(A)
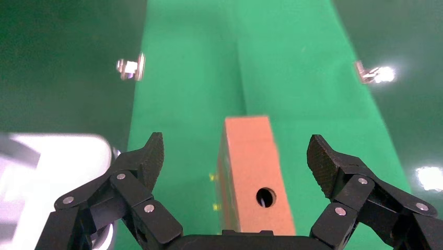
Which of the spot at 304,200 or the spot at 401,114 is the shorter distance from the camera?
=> the spot at 304,200
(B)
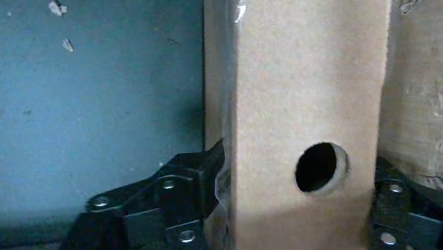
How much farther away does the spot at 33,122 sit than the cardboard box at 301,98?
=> 14.1 centimetres
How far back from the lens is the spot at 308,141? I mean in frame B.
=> 10.8 centimetres
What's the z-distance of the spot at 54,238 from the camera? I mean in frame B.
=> 26.2 centimetres
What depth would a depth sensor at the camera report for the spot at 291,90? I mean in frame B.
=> 10.5 centimetres
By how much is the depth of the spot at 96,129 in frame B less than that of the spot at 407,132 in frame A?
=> 25.3 centimetres
